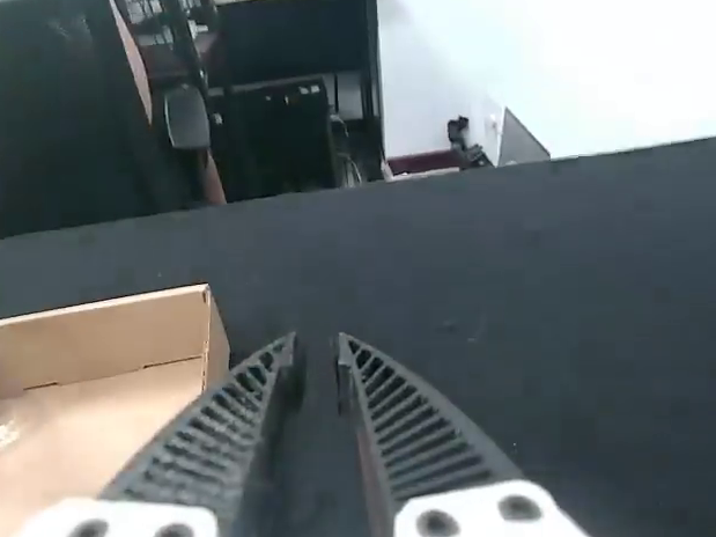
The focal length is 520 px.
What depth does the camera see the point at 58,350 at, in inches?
~10.8 in

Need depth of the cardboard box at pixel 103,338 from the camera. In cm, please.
~27.3 cm

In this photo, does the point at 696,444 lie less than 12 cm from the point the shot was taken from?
no

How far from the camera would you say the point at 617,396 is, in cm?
~24.8 cm

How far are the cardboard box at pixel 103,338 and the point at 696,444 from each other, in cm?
~28.5 cm

